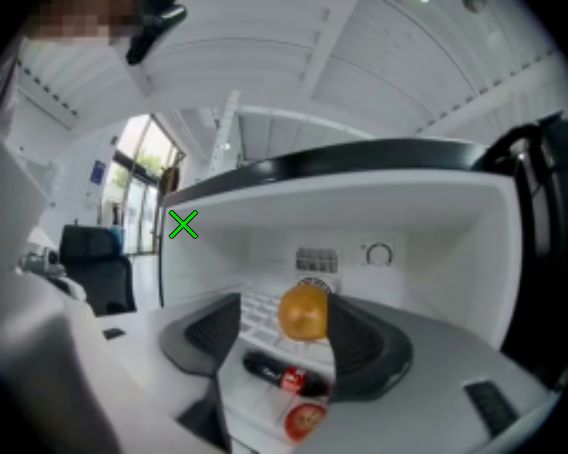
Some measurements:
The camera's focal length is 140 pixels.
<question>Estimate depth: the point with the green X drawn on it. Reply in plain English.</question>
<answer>The camera is 20.8 cm from the point with the green X drawn on it.</answer>
